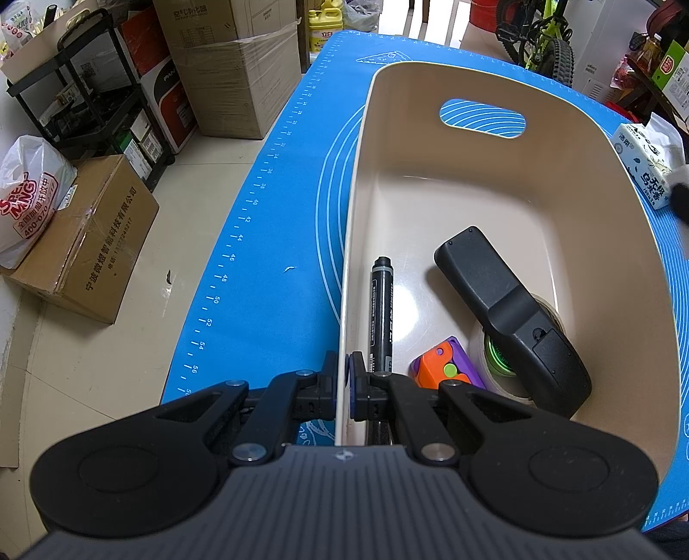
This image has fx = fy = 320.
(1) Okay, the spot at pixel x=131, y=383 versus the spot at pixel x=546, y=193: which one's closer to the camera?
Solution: The spot at pixel x=546, y=193.
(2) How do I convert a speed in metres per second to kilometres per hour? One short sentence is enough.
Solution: Multiply the metres per second by 3.6 to get kilometres per hour.
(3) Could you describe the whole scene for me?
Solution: A black gripper is at the near edge of a beige plastic tub standing on a table with a printed mat. Inside the tub are a black marker, a black handheld device, a small colourful toy-like object and a round green-edged item. Around the table are cardboard boxes, a black shelf, a tissue pack and part of a bicycle on a tiled floor.
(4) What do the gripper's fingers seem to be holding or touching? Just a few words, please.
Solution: The side of a beige tub
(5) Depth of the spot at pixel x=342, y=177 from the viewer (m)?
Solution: About 0.296 meters.
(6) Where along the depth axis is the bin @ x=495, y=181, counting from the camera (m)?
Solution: About 0.285 meters.
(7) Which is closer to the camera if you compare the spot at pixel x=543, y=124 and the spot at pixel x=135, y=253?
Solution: The spot at pixel x=543, y=124.
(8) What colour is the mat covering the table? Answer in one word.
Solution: Blue
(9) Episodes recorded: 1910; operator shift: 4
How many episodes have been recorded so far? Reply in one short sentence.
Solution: So far, 1910 episodes have been recorded.
